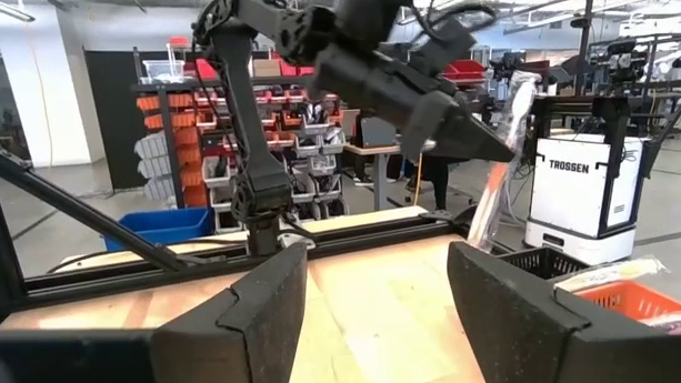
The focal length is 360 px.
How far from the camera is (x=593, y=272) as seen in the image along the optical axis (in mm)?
400

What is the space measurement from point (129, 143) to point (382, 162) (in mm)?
2825

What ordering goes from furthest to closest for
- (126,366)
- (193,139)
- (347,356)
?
(193,139) → (347,356) → (126,366)

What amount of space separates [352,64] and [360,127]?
6.315 ft

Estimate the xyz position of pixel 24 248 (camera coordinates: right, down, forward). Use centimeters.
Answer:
(-245.5, 44.1, 276.4)

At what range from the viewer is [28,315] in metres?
0.49

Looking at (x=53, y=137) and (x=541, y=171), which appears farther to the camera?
(x=53, y=137)

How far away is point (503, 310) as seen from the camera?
0.07 m

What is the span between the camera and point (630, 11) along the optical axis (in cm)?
383.5

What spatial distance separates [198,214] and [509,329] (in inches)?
94.52

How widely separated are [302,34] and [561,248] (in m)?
2.50

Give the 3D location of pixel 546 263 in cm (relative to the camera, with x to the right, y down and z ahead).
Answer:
(28.4, 10.0, 49.1)

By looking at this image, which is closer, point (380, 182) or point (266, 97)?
point (266, 97)

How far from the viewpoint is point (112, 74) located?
3.61 m

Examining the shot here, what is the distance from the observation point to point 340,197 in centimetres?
236.5

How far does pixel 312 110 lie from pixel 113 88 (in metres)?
2.65

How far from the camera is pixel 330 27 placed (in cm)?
35.0

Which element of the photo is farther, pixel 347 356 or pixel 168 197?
pixel 168 197

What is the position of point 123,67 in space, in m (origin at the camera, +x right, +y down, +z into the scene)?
(-2.196, -1.261, 3.620)

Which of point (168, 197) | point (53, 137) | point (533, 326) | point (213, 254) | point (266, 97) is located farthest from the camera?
point (53, 137)

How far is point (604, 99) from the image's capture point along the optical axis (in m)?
1.88

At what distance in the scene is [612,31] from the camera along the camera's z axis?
3.93 m

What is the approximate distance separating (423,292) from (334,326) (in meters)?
0.14
